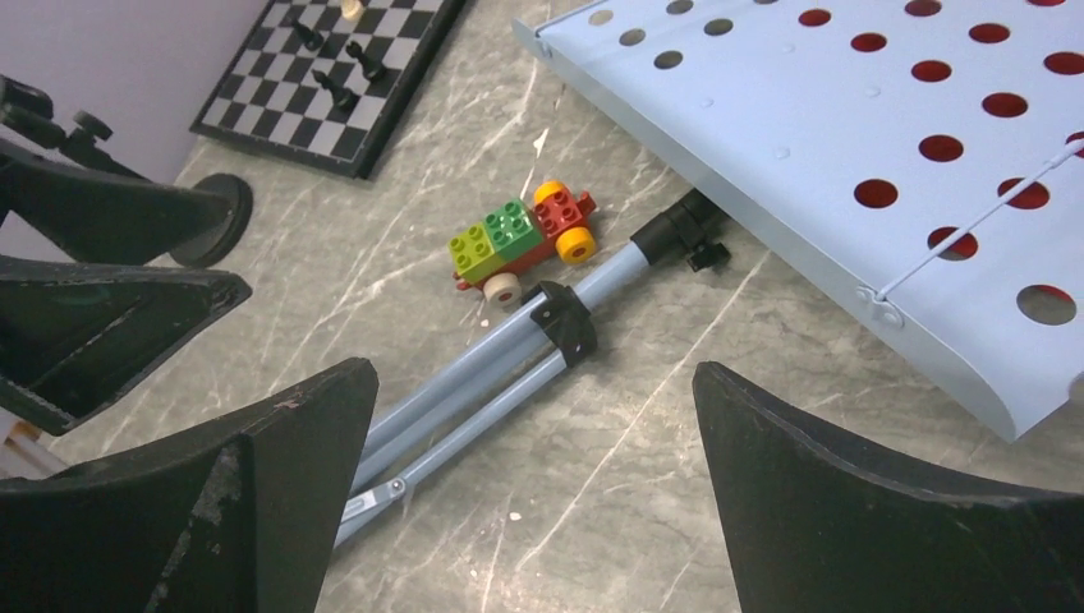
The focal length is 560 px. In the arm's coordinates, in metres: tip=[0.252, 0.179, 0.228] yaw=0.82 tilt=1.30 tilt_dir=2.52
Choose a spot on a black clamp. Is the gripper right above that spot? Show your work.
Black clamp: pixel (563, 316)
Spot straight below the gripper: (693, 466)
Offset right in the image ~ -0.064 m
Offset up in the image ~ 0.091 m
Image right, in the arm's axes = (cos(yaw), sin(yaw)) = (cos(0.82), sin(0.82)) = (0.682, 0.731)
Image up, in the arm's axes = (-sin(yaw), cos(yaw)) = (-0.731, 0.682)
Move = offset right * image right + offset up * image up = -0.064 * (0.682, 0.731) + 0.091 * (-0.731, 0.682) = (-0.110, 0.015) m
Goal = tip + move = (0.252, 0.179) + (-0.110, 0.015) = (0.142, 0.194) m
Distance to move = sqrt((-0.110)**2 + 0.015**2) = 0.111 m
Lined up (within 0.02 m)? 0.111 >= 0.02, so no
